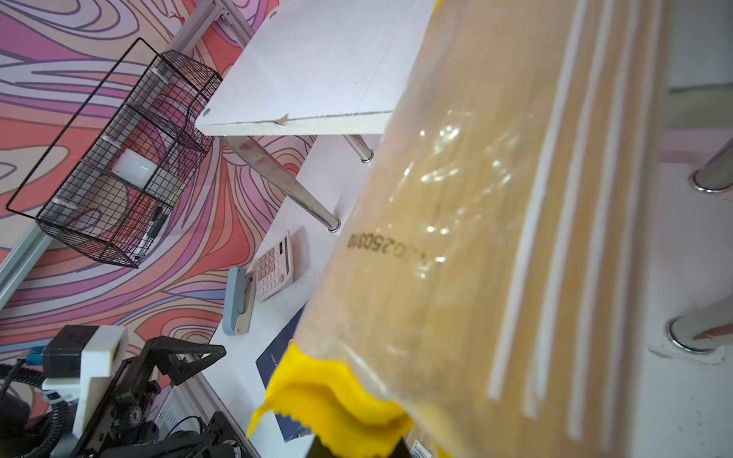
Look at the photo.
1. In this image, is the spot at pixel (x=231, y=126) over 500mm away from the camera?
no
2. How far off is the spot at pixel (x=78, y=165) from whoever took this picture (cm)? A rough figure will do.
I'd say 45cm.
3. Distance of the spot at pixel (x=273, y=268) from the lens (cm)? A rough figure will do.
Approximately 63cm.
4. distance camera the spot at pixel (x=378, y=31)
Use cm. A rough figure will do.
Roughly 18cm.
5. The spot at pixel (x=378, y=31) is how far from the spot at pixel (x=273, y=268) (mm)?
Approximately 540mm.
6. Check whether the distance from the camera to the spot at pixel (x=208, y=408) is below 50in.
yes
